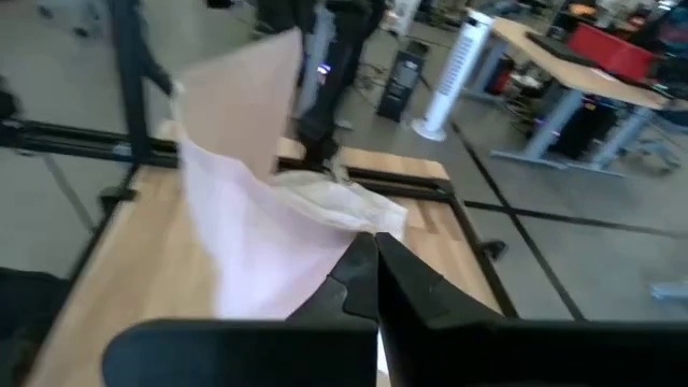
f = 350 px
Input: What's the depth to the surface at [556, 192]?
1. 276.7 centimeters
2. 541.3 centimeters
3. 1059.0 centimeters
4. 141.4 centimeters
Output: 1
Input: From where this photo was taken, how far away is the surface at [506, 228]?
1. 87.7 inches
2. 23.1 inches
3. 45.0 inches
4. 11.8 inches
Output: 1
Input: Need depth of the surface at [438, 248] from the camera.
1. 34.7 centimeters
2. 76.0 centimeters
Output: 2
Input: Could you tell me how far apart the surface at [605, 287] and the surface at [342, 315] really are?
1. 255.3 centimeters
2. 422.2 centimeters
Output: 1
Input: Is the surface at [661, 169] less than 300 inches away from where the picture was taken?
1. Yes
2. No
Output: 1
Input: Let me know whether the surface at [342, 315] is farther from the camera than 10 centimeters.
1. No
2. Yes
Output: 1
